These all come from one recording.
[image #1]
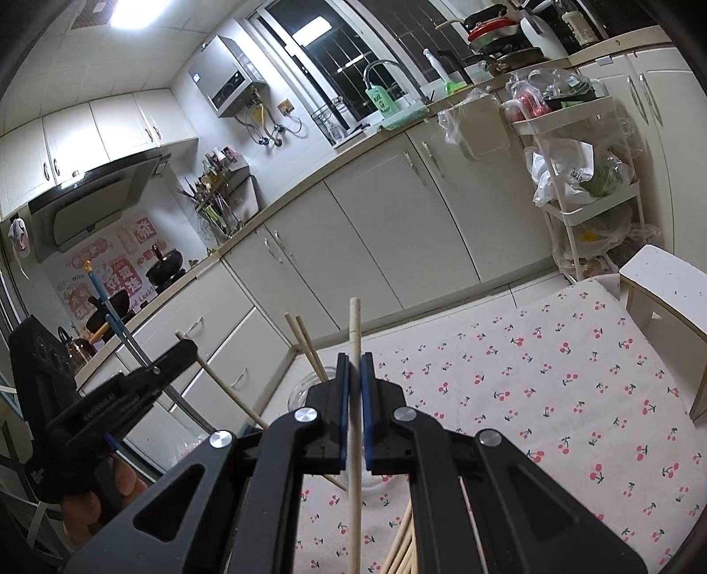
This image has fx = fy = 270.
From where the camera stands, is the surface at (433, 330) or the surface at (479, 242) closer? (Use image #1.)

surface at (479, 242)

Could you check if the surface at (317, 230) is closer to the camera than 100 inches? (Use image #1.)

Yes.

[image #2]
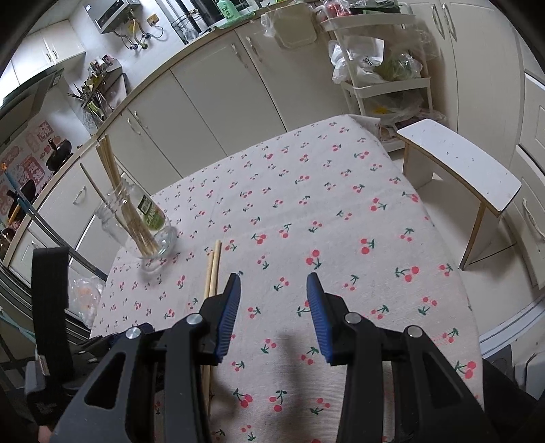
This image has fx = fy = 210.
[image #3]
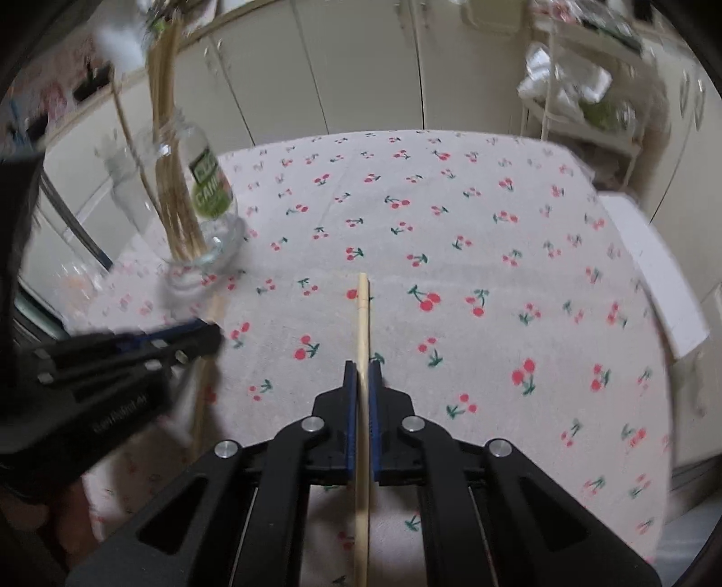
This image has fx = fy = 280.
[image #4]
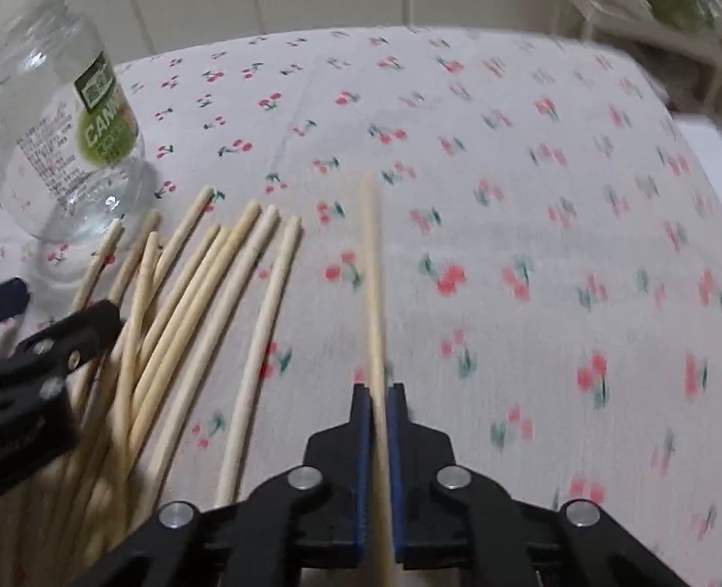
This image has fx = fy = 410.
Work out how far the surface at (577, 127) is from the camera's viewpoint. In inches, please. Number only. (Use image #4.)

7.4

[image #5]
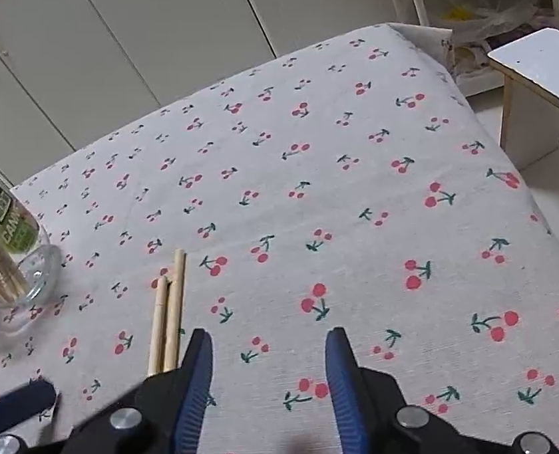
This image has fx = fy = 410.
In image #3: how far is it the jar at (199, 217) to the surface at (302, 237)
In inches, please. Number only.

3.1

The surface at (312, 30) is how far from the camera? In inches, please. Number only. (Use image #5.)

38.8

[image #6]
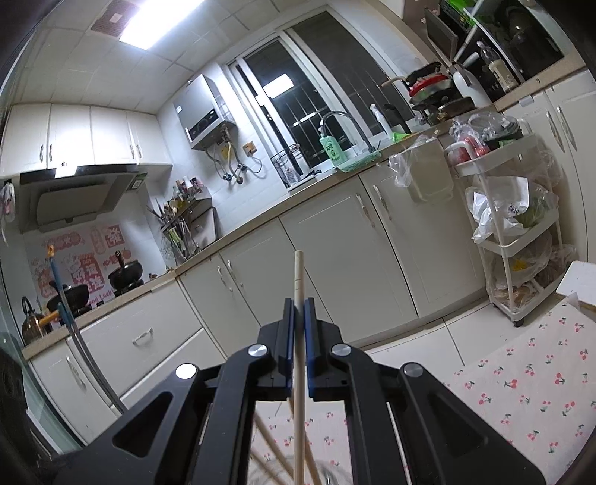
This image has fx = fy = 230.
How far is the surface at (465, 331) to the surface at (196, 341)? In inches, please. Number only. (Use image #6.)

53.5

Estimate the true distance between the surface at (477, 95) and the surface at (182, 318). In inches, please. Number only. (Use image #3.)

38.6

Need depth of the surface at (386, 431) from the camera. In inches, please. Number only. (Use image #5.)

2.9

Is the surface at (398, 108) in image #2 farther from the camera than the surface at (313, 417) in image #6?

Yes.

